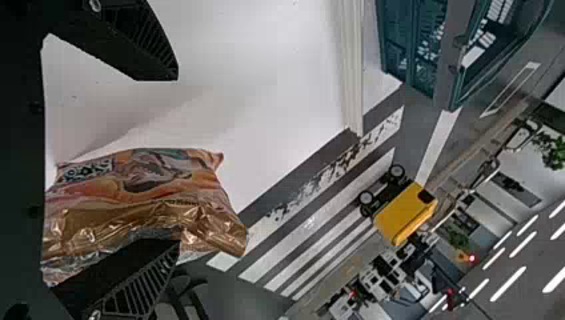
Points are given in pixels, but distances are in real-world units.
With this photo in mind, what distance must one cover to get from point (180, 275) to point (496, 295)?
25.333 feet

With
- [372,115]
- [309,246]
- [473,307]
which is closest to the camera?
[372,115]

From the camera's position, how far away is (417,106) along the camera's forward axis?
9.681 feet

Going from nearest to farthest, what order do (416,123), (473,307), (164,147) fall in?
(164,147) → (416,123) → (473,307)

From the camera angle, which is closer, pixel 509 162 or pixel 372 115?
pixel 372 115

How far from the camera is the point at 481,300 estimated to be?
7309 millimetres

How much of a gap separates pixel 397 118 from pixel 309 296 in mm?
4785

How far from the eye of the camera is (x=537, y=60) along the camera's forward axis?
500.8cm

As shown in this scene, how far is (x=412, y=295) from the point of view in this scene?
11809mm

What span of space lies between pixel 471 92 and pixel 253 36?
1.323ft

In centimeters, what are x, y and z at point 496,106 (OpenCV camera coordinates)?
(394.6, -99.7, 541.0)

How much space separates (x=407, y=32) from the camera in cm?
44.6

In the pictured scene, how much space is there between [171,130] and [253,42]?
152 millimetres

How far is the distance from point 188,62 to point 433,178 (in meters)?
6.785

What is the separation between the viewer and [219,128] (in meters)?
0.417

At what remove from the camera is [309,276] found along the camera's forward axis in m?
5.031

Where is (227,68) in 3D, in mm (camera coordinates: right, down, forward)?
(-74, -112, 360)

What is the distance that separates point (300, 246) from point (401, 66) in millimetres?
3300

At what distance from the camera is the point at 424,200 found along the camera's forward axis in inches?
135.18

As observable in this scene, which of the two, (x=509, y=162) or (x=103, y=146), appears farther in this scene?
(x=509, y=162)

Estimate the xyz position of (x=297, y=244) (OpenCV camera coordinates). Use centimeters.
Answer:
(12.9, 103.2, 347.8)

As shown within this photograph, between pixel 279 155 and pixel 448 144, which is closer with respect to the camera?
pixel 279 155

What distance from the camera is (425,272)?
1086.9 centimetres
